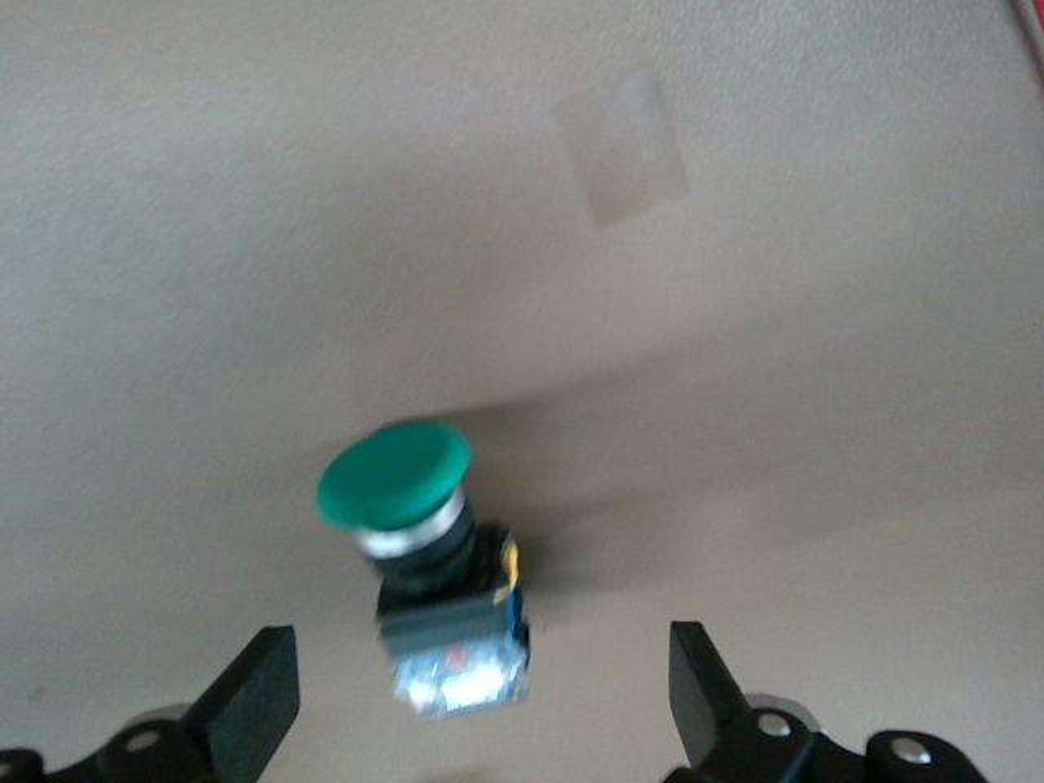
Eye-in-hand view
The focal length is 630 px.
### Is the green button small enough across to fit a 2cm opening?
Nope.

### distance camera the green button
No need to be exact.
Around 15cm.

